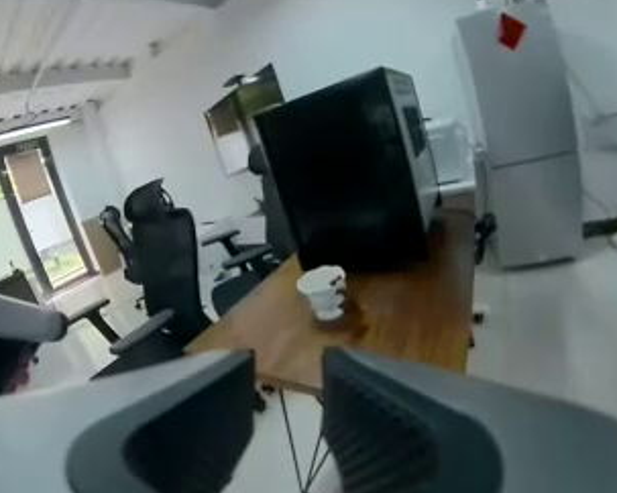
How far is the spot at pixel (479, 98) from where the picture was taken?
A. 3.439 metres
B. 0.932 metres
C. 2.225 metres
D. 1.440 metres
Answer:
D
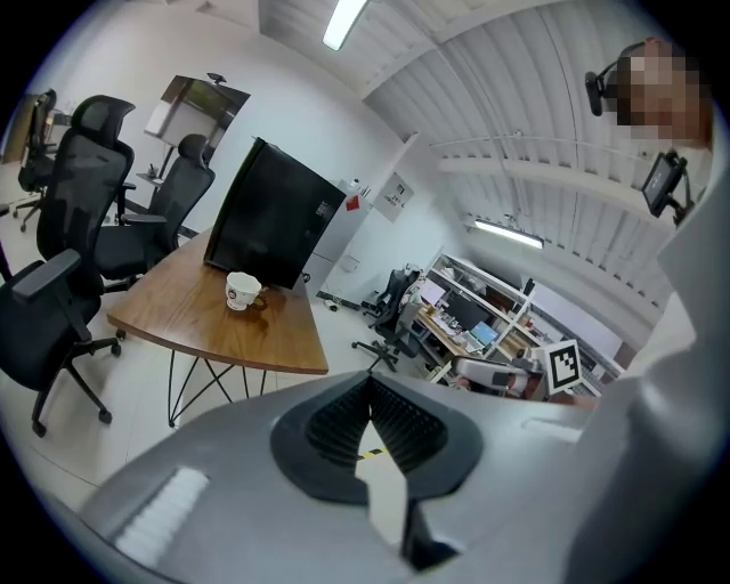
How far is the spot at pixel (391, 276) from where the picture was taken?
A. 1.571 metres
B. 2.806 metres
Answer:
B
